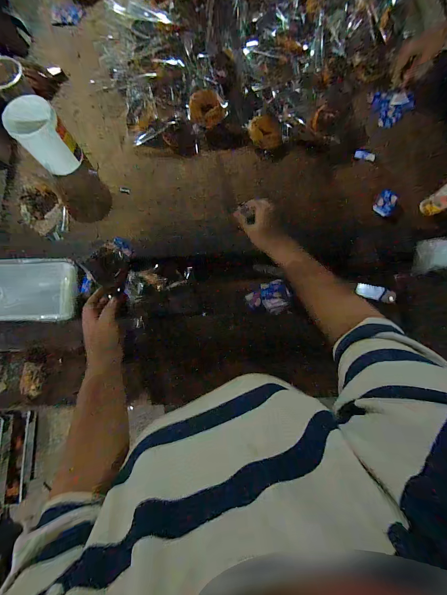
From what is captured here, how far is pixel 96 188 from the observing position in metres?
0.663

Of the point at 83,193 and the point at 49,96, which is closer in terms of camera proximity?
the point at 83,193

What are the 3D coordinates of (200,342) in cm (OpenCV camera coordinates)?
(-5.2, 10.1, 55.7)

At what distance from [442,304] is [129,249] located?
2.242ft

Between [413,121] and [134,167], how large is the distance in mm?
777

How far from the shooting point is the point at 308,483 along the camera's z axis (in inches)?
8.46

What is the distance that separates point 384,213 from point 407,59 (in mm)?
439

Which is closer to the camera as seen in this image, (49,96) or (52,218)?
(52,218)

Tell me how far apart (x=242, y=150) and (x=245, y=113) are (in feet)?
0.295

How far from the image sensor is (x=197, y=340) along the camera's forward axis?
556 millimetres

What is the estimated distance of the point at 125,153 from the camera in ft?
2.283

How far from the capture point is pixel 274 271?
2.002ft

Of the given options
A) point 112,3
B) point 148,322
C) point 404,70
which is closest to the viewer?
point 148,322

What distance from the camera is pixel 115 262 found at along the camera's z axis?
0.550 metres

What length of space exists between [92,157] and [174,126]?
0.785 feet

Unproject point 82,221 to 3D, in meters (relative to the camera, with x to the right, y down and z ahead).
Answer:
(-0.360, -0.194, 0.641)

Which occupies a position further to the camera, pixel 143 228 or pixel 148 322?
pixel 143 228

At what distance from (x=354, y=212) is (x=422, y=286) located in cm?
26.2

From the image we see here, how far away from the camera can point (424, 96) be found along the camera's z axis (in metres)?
0.657

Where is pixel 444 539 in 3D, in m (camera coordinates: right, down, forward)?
(0.125, 0.137, 0.141)

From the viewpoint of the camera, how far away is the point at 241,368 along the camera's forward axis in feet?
1.746

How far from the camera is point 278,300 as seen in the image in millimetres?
579

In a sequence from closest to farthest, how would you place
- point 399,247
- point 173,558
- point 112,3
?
point 173,558 → point 399,247 → point 112,3
